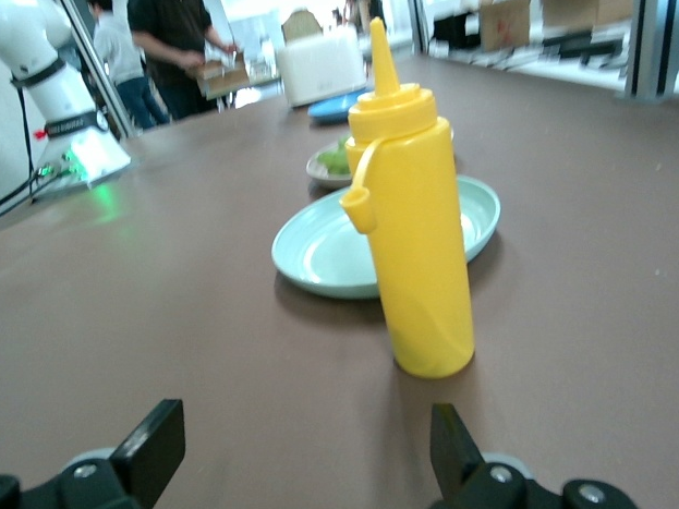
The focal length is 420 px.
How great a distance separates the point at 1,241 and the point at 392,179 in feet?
2.75

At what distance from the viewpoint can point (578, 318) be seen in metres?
0.25

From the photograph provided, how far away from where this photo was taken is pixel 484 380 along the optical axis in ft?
0.74

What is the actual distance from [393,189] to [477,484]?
4.42 inches

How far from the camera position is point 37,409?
0.988 feet

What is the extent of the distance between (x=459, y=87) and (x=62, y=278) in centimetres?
81.6

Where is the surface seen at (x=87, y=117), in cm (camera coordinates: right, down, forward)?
(-58.8, -32.1, 97.9)

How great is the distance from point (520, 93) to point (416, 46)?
98.3cm

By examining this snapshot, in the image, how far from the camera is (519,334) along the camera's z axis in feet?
0.82

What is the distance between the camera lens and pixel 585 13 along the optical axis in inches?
46.08

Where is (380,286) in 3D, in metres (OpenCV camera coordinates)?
(0.022, 0.017, 0.220)

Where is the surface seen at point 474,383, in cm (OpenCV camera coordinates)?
(7.3, 6.9, 22.6)

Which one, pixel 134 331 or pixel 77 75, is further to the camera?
pixel 77 75

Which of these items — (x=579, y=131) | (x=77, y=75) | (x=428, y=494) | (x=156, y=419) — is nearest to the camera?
(x=156, y=419)

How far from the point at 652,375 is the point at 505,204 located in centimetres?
22.0

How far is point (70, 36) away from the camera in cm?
102.0

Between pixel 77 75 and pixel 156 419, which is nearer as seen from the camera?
pixel 156 419

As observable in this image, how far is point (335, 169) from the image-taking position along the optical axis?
1.794 ft

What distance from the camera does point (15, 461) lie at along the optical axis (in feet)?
0.85

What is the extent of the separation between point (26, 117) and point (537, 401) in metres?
1.23

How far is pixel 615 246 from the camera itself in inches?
11.74

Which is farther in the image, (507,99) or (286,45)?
(286,45)

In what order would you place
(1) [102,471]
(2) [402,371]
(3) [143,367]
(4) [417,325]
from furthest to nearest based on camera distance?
(3) [143,367] → (2) [402,371] → (4) [417,325] → (1) [102,471]
